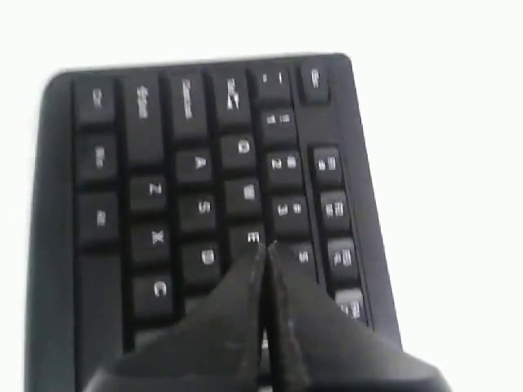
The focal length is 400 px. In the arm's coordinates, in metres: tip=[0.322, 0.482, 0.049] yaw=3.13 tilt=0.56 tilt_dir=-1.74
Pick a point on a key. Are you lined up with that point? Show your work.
Key: pixel (142, 120)
Going straight down, the gripper lands at: (248, 281)
Offset right in the picture: about -0.048 m
Offset up in the picture: about 0.066 m
Picture right, in the arm's axes = (cos(yaw), sin(yaw)) = (cos(3.13), sin(3.13)) = (-1.000, 0.012)
Picture up, in the arm's axes = (-sin(yaw), cos(yaw)) = (-0.012, -1.000)
Move = offset right * picture right + offset up * picture up = -0.048 * (-1.000, 0.012) + 0.066 * (-0.012, -1.000) = (0.047, -0.067) m
New position = tip + move = (0.322, 0.482) + (0.047, -0.067) = (0.369, 0.415) m
Distance to move = sqrt(0.047^2 + (-0.067)^2) = 0.082 m
Lined up (within 0.02 m)? 0.082 >= 0.02, so no
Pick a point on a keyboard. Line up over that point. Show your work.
Keyboard: pixel (173, 167)
Going straight down, the gripper lands at: (248, 281)
Offset right in the picture: about -0.034 m
Offset up in the picture: about 0.047 m
Picture right, in the arm's axes = (cos(yaw), sin(yaw)) = (cos(3.13), sin(3.13)) = (-1.000, 0.012)
Picture up, in the arm's axes = (-sin(yaw), cos(yaw)) = (-0.012, -1.000)
Move = offset right * picture right + offset up * picture up = -0.034 * (-1.000, 0.012) + 0.047 * (-0.012, -1.000) = (0.033, -0.047) m
New position = tip + move = (0.322, 0.482) + (0.033, -0.047) = (0.355, 0.435) m
Distance to move = sqrt(0.033^2 + (-0.047)^2) = 0.057 m
Lined up before the move (within 0.02 m)? 0.057 >= 0.02, so no
